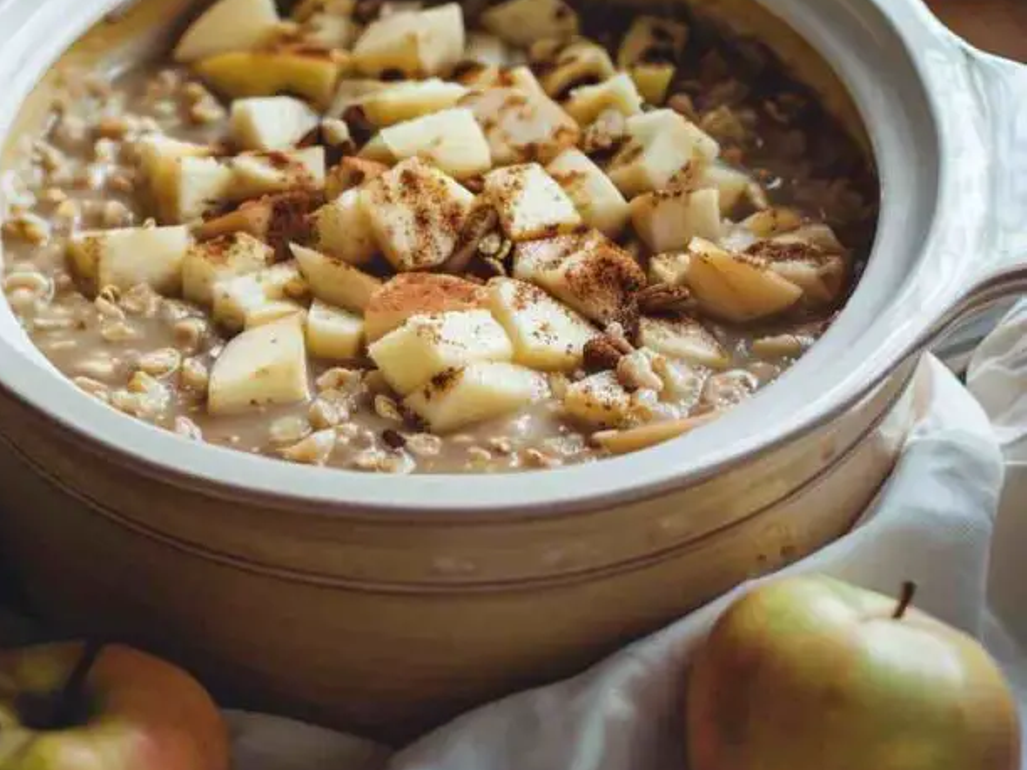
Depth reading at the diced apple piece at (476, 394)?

~763 millimeters

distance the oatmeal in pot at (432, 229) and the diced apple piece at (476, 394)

~51 millimeters

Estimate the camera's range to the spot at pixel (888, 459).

~778 millimeters

